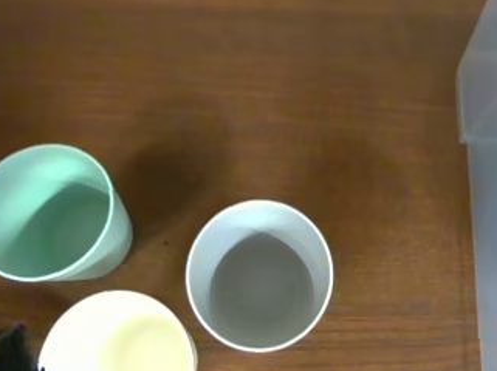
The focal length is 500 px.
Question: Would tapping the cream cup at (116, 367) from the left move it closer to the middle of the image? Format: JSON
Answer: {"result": "yes"}

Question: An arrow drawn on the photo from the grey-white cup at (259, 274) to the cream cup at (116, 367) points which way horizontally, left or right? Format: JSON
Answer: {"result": "left"}

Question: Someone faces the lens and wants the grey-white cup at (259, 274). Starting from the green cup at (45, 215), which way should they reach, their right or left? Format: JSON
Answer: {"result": "left"}

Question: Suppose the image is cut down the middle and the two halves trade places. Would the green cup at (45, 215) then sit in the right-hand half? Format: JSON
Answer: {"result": "yes"}

